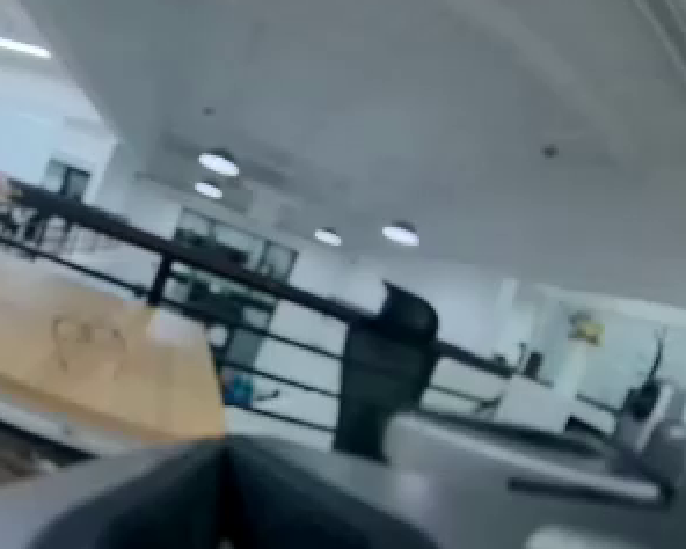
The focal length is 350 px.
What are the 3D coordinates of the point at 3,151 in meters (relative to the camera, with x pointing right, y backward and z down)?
(-4.477, -3.086, -1.751)

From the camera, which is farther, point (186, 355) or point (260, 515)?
point (186, 355)

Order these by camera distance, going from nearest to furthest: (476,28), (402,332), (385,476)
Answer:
(385,476)
(402,332)
(476,28)

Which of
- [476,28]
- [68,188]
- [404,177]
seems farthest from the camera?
[404,177]

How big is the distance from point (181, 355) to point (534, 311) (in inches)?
233.97

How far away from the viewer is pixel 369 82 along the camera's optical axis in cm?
365.5

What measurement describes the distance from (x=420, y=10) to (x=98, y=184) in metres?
4.542

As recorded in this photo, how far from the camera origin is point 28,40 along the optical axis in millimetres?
2795

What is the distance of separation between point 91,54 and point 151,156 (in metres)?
3.961

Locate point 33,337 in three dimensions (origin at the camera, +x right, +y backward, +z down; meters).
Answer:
(-0.559, -0.472, 0.127)

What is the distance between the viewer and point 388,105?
3.969 meters

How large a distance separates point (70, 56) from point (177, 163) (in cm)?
419.8

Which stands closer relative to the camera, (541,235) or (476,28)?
(476,28)

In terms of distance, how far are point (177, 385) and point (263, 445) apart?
628 millimetres

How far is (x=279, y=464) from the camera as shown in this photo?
9.0 cm

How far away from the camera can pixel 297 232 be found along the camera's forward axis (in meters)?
7.195

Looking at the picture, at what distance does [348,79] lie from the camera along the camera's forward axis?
12.023ft

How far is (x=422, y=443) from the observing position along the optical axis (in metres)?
0.133

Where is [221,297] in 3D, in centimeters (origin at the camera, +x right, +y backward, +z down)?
(-257.4, -719.6, 51.9)

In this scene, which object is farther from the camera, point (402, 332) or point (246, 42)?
point (246, 42)

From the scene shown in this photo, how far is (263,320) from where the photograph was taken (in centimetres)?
773.8

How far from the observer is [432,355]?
133.4 centimetres

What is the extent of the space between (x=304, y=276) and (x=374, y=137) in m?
3.534
